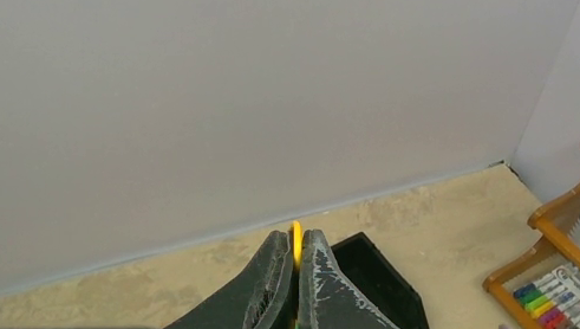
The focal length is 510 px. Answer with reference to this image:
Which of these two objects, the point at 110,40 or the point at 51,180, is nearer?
the point at 110,40

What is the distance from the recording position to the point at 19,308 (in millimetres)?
783

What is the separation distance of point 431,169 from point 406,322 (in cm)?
34.2

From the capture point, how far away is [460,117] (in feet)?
2.981

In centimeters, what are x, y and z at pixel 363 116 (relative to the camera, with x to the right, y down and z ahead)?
(12.1, -7.8, 82.2)

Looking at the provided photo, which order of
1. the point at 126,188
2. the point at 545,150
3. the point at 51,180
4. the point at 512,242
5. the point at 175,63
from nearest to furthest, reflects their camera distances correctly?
1. the point at 175,63
2. the point at 51,180
3. the point at 126,188
4. the point at 512,242
5. the point at 545,150

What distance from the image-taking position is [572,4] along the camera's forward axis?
0.815 meters

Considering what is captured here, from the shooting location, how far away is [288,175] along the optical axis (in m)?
0.856

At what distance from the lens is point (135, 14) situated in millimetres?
587

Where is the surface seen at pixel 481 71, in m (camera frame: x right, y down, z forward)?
(0.329, -0.159, 0.847)

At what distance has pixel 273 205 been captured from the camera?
89.3 cm

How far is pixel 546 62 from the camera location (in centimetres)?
89.1

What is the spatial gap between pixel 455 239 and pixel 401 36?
38.1 centimetres

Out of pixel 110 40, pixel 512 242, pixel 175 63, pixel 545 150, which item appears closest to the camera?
pixel 110 40

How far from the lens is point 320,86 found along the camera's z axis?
751 millimetres

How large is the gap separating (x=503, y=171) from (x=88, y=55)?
32.02 inches

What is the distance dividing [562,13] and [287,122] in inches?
19.89

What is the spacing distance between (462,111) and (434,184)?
6.51 inches

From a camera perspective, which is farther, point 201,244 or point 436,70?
point 201,244

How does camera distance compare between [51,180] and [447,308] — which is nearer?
[51,180]

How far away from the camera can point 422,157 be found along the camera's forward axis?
37.42 inches

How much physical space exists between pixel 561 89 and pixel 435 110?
0.259 metres

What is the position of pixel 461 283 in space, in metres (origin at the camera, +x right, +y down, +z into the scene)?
(0.284, 0.196, 0.823)
